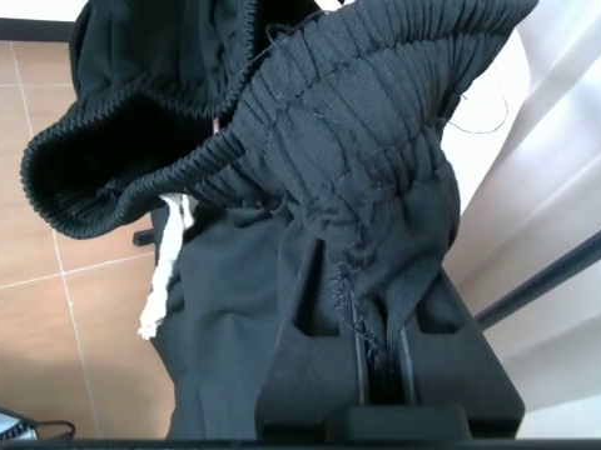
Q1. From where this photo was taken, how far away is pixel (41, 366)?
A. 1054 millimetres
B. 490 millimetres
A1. A

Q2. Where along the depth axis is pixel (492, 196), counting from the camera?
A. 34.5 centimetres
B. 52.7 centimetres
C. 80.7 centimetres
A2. C

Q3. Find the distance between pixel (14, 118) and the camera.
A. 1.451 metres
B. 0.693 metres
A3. A

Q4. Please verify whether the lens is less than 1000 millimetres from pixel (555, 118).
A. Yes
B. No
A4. A

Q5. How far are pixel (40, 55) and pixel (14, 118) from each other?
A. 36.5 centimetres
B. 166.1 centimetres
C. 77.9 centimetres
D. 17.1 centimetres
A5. A

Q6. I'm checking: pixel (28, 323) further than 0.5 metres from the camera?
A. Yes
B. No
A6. A

